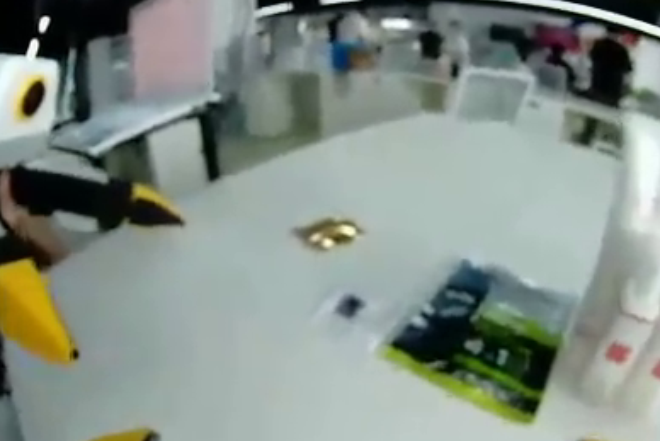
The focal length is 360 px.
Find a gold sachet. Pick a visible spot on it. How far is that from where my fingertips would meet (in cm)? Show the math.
Where the fingertips would meet: pixel (394, 423), depth ≈ 12.8 cm
Gold sachet: pixel (330, 232), depth ≈ 40.5 cm
Forward = object depth - fingertip depth = 40.5 - 12.8 = 27.7 cm
Right of the fingertips ≈ -4.9 cm
Down from the fingertips ≈ -10.4 cm
Straight-line distance = sqrt(forward^2 + right^2 + down^2) = sqrt(27.7^2 + (-4.9)^2 + (-10.4)^2) = 30.0 cm
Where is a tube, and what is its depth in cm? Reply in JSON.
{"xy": [633, 257], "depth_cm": 17.4}
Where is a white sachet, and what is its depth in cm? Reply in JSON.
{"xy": [347, 310], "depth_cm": 30.0}
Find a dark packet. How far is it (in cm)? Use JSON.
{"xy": [480, 336], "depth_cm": 26.8}
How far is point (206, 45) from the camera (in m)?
0.488
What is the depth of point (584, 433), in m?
0.193
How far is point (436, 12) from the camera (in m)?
3.971
